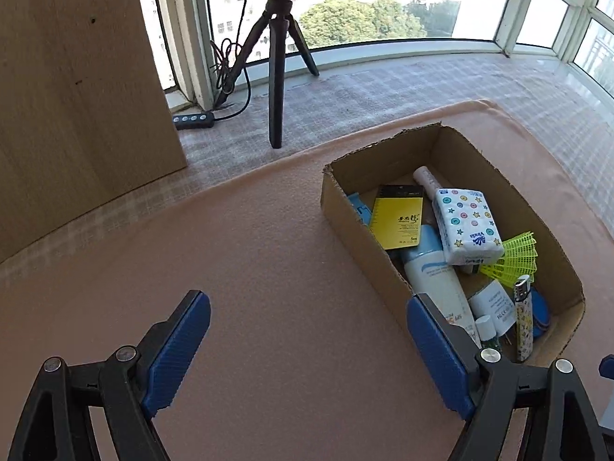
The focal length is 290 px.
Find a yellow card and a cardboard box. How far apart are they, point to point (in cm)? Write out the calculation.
Yellow card: pixel (399, 219), depth ≈ 26.3 cm
Cardboard box: pixel (354, 231), depth ≈ 23.7 cm
Difference across the image ≈ 4.8 cm
Depth difference = 26.3 − 23.7 = 2.6 cm
Total distance = √(difference across the image² + depth difference²) = √(4.8² + 2.6²) = 5.5 cm
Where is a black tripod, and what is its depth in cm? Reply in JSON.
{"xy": [277, 81], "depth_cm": 31.8}
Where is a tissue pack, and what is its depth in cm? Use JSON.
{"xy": [466, 225], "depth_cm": 22.7}
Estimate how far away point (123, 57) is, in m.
0.211
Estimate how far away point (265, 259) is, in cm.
26.8
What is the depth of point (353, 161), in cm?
26.7
